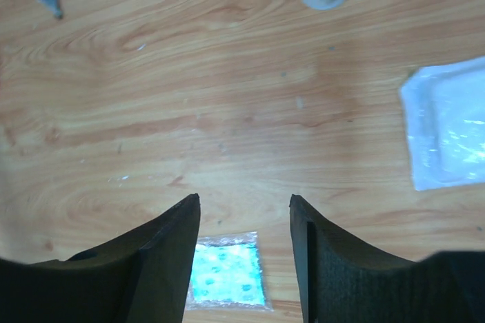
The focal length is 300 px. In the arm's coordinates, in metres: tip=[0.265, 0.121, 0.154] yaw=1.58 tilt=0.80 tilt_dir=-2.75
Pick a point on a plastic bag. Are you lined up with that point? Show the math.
Plastic bag: pixel (477, 101)
Spot straight below the gripper: (303, 165)
Gap right in the image ≈ 0.128 m
Gap up in the image ≈ 0.055 m
Image right, in the arm's axes = (cos(yaw), sin(yaw)) = (cos(1.58), sin(1.58)) = (-0.009, 1.000)
Image up, in the arm's axes = (-sin(yaw), cos(yaw)) = (-1.000, -0.009)
Move = gap right · image right + gap up · image up = 0.128 · (-0.009, 1.000) + 0.055 · (-1.000, -0.009) = (-0.056, 0.128) m
Target = tip + move = (0.265, 0.121) + (-0.056, 0.128) = (0.209, 0.249) m
Length of the move = √((-0.056)² + 0.128²) = 0.140 m
Lined up (within 0.02 m)? 0.140 ≥ 0.02, so no
